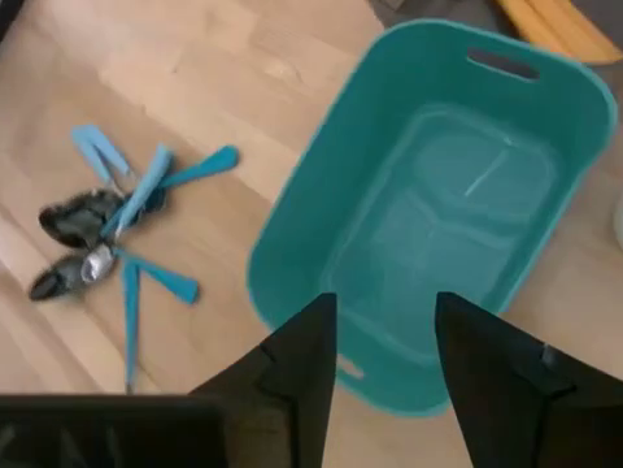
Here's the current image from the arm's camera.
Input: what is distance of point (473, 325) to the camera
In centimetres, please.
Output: 8.1 centimetres
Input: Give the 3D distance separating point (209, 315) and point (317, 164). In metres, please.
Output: 0.175 metres
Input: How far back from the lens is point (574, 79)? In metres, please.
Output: 0.205 metres
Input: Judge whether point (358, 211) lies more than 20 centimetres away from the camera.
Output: Yes
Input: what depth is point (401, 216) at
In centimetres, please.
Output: 30.5 centimetres
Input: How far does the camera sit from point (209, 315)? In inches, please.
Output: 14.4 inches
